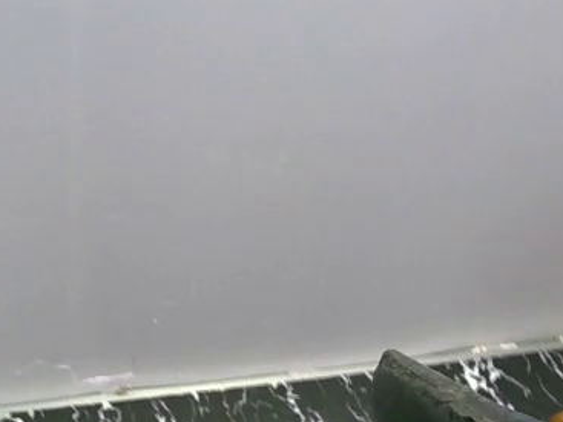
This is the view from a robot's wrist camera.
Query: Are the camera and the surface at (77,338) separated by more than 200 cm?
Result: Nope
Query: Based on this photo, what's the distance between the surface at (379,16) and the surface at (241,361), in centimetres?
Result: 42.8
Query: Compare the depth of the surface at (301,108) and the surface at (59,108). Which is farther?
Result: surface at (301,108)
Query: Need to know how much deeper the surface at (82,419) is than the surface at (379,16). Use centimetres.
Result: 10.1
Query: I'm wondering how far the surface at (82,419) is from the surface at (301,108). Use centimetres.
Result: 41.0
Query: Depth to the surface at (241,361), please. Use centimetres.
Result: 81.0
